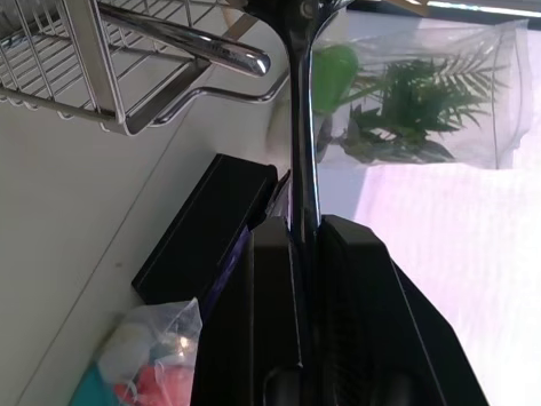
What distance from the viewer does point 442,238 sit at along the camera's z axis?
31.48 inches

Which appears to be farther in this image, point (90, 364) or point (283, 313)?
point (90, 364)

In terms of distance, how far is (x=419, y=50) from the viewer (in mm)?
651

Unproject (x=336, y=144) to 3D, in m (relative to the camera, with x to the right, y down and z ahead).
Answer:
(0.096, -0.085, 0.670)

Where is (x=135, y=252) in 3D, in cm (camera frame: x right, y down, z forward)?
(-14.5, 5.3, 47.5)

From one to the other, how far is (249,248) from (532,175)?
88.8 cm

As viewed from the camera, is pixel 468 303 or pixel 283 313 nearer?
pixel 283 313

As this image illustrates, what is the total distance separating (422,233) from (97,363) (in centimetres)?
59.4

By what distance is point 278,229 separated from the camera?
86mm

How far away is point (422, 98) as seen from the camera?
0.61 metres

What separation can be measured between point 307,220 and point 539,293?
76.0 centimetres

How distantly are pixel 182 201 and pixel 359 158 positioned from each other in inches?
10.94

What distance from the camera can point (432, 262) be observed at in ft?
2.56

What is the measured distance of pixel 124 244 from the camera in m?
0.46

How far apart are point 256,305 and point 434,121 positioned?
58.5 cm

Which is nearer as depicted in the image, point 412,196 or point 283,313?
point 283,313

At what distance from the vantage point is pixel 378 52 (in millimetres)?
672

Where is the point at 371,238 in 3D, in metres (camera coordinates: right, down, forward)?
(0.017, 0.006, 0.079)

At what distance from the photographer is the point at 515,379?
2.172 feet

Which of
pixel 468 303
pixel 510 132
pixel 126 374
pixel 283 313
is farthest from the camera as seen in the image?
pixel 468 303

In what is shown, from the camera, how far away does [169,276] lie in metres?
0.46

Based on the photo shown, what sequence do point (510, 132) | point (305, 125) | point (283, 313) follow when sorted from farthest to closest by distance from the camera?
point (510, 132) > point (305, 125) > point (283, 313)

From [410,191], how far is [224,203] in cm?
45.7
